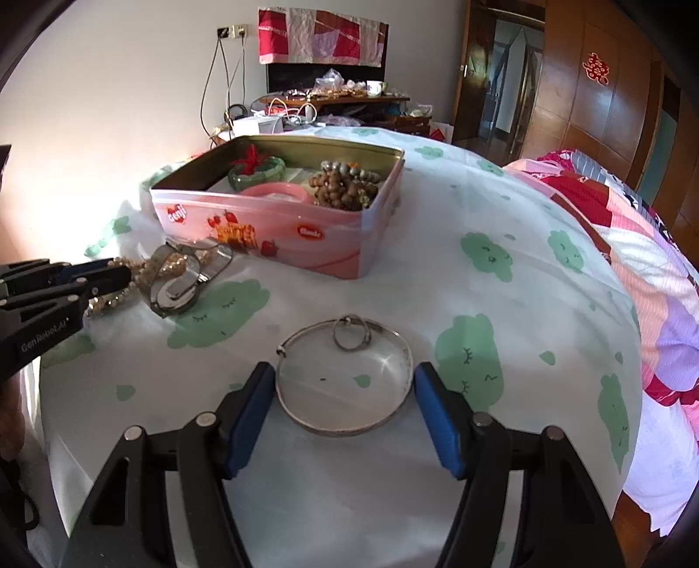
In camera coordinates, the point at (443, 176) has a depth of 12 in.
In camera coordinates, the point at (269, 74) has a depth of 40 in.
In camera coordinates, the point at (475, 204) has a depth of 10 in.
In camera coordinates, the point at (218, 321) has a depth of 6 in.
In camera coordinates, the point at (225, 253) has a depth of 7 in.
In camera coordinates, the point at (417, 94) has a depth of 73 in.
